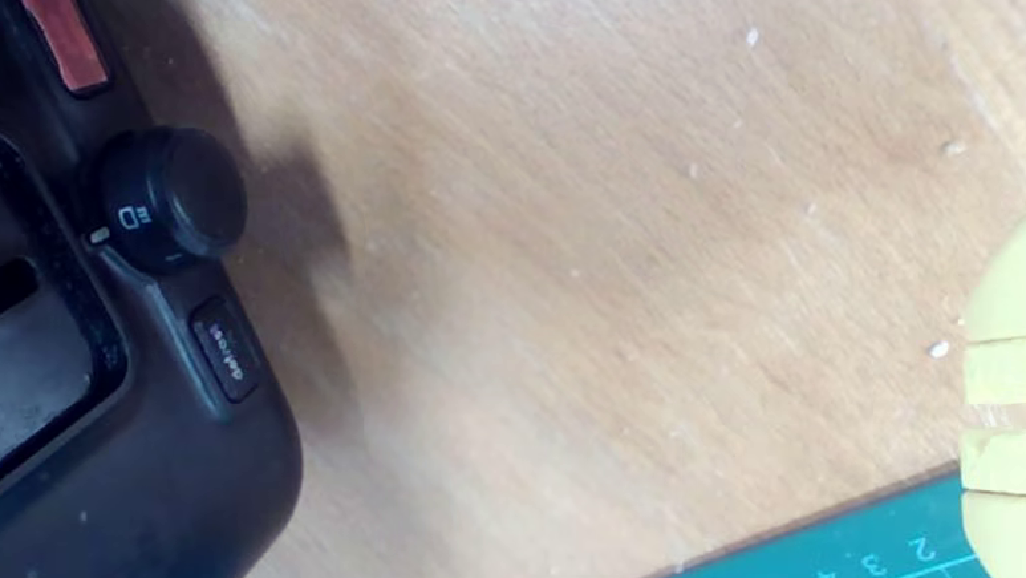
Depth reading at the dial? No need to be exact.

That's 26 cm.

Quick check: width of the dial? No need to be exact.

Something like 4 cm.

